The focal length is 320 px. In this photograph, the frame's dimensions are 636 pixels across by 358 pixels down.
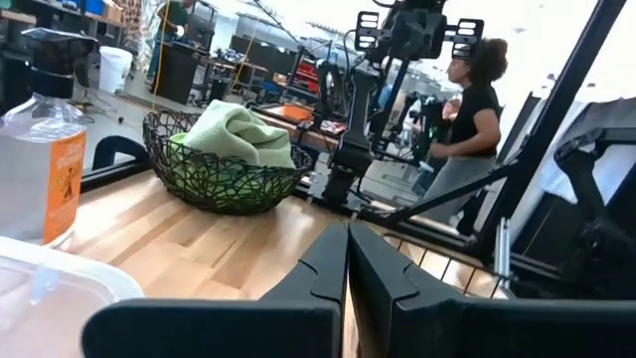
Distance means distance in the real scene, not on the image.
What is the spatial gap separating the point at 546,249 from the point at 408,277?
343.8 cm

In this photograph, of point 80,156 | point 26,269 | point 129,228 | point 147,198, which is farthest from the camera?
point 147,198

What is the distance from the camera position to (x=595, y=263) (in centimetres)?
71.9

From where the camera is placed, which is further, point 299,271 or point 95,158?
point 95,158

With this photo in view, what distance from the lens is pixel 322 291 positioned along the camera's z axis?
0.061 meters

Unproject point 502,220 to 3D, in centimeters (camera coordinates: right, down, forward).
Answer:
(40.8, 8.6, 71.6)

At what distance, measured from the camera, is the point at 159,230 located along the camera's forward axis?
45.0cm

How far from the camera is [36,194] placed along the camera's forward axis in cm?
30.7

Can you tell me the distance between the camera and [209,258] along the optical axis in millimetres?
427

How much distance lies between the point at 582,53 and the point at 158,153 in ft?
2.619

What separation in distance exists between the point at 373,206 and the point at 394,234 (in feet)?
0.283

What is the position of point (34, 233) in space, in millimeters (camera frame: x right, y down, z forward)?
(-288, 52, 321)

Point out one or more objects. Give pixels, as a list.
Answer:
- person (467, 109)

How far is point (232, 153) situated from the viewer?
522mm

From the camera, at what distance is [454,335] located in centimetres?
4.1

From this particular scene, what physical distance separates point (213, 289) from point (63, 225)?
7.06 inches

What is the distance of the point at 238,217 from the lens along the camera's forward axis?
1.864 feet

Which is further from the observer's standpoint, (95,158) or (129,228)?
(95,158)
